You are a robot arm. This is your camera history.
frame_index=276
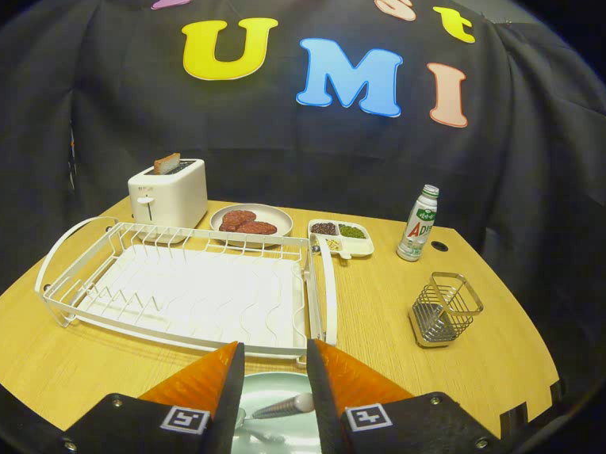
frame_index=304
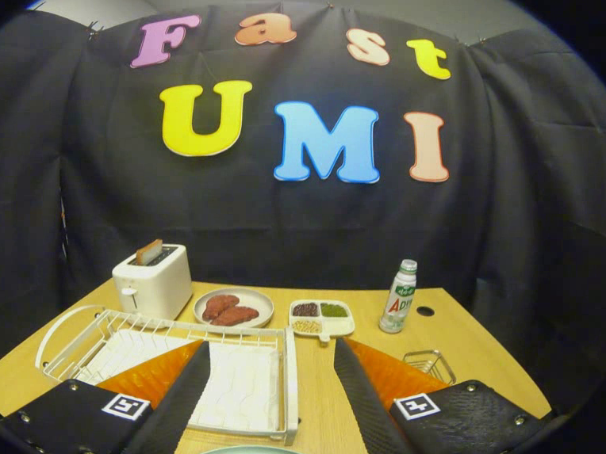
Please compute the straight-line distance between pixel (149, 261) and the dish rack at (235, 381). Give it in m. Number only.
0.352

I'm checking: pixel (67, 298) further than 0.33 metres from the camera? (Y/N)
Y

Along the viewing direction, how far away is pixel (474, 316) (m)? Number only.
0.832

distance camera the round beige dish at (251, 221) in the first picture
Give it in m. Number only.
0.656

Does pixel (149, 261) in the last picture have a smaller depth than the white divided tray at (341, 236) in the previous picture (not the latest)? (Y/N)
Y

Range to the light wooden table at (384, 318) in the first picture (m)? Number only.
0.392

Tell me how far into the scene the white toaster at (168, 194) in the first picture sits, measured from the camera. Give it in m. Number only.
0.456

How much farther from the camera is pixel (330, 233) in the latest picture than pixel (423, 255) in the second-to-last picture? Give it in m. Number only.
0.248

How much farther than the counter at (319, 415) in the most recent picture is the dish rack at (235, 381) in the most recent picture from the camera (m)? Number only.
0.068

